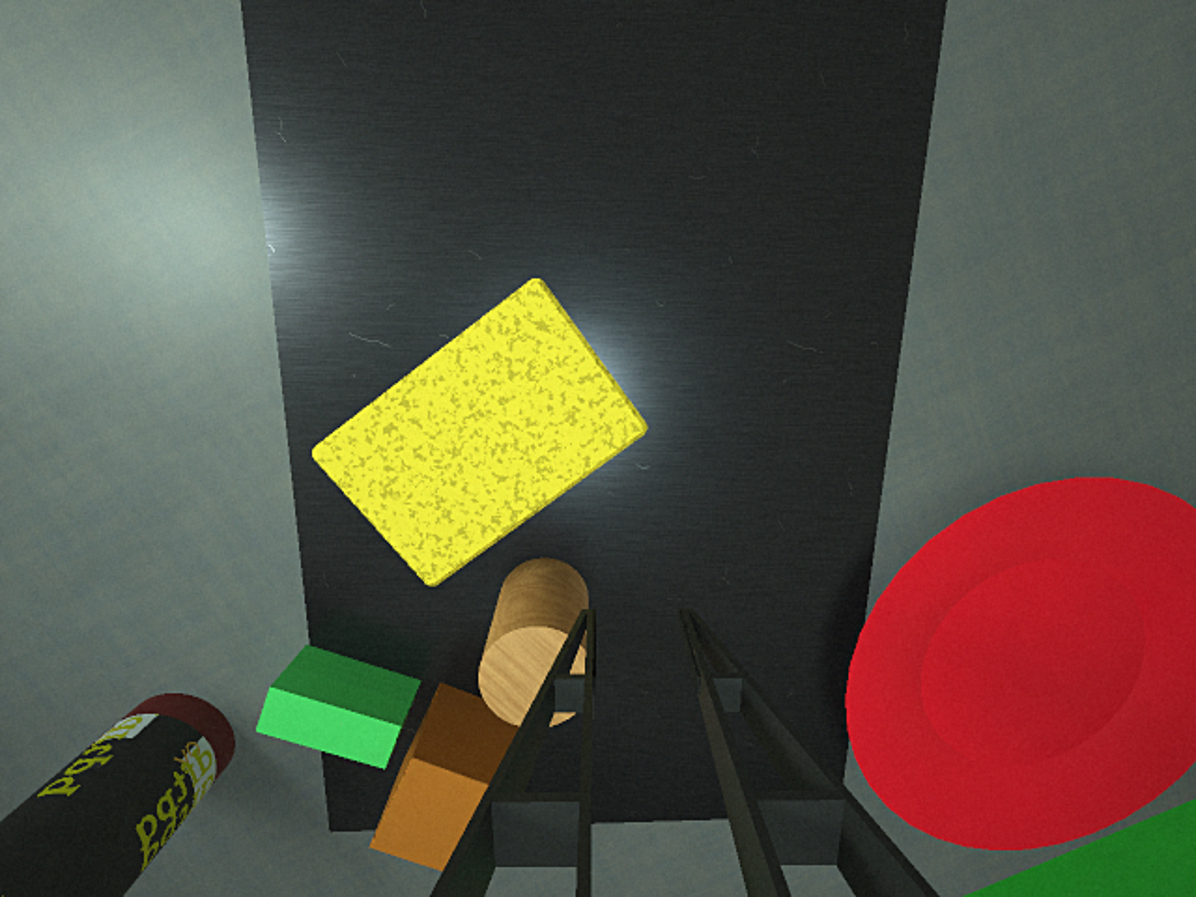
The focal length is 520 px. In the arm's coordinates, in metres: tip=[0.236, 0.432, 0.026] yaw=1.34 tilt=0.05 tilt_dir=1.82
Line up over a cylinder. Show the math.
Cylinder: at (531, 636)
Spot straight below the gripper: (607, 489)
Gap right in the image ≈ -0.033 m
Gap up in the image ≈ -0.038 m
Image right, in the arm's axes = (cos(yaw), sin(yaw)) = (cos(1.34), sin(1.34)) = (0.229, 0.973)
Image up, in the arm's axes = (-sin(yaw), cos(yaw)) = (-0.973, 0.229)
Move = gap right · image right + gap up · image up = -0.033 · (0.229, 0.973) + (-0.038) · (-0.973, 0.229) = (0.029, -0.041) m
Target = tip + move = (0.236, 0.432) + (0.029, -0.041) = (0.265, 0.391) m
Length of the move = √(0.029² + (-0.041)²) = 0.050 m
Lined up already (within 0.02 m)? 0.050 ≥ 0.02, so no
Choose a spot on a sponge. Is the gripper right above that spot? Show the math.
Sponge: at (483, 434)
Spot straight below the gripper: (607, 489)
Gap right in the image ≈ -0.052 m
Gap up in the image ≈ 0.034 m
Image right, in the arm's axes = (cos(yaw), sin(yaw)) = (cos(1.34), sin(1.34)) = (0.229, 0.973)
Image up, in the arm's axes = (-sin(yaw), cos(yaw)) = (-0.973, 0.229)
Move = gap right · image right + gap up · image up = -0.052 · (0.229, 0.973) + 0.034 · (-0.973, 0.229) = (-0.045, -0.043) m
Target = tip + move = (0.236, 0.432) + (-0.045, -0.043) = (0.191, 0.389) m
Length of the move = √((-0.045)² + (-0.043)²) = 0.062 m
Lined up (within 0.02 m)? 0.062 ≥ 0.02, so no
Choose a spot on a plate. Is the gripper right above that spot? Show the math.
Plate: at (1034, 668)
Spot straight below the gripper: (607, 489)
Gap right in the image ≈ 0.228 m
Gap up in the image ≈ -0.101 m
Image right, in the arm's axes = (cos(yaw), sin(yaw)) = (cos(1.34), sin(1.34)) = (0.229, 0.973)
Image up, in the arm's axes = (-sin(yaw), cos(yaw)) = (-0.973, 0.229)
Move = gap right · image right + gap up · image up = 0.228 · (0.229, 0.973) + (-0.101) · (-0.973, 0.229) = (0.150, 0.199) m
Target = tip + move = (0.236, 0.432) + (0.150, 0.199) = (0.386, 0.631) m
Length of the move = √(0.150² + 0.199²) = 0.249 m
Lined up (within 0.02 m)? 0.249 ≥ 0.02, so no
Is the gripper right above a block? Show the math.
Block: at (443, 778)
Spot straight below the gripper: (607, 489)
Gap right in the image ≈ -0.073 m
Gap up in the image ≈ -0.112 m
Image right, in the arm's axes = (cos(yaw), sin(yaw)) = (cos(1.34), sin(1.34)) = (0.229, 0.973)
Image up, in the arm's axes = (-sin(yaw), cos(yaw)) = (-0.973, 0.229)
Move = gap right · image right + gap up · image up = -0.073 · (0.229, 0.973) + (-0.112) · (-0.973, 0.229) = (0.092, -0.097) m
Target = tip + move = (0.236, 0.432) + (0.092, -0.097) = (0.328, 0.335) m
Length of the move = √(0.092² + (-0.097)²) = 0.134 m
Lined up (within 0.02 m)? 0.134 ≥ 0.02, so no
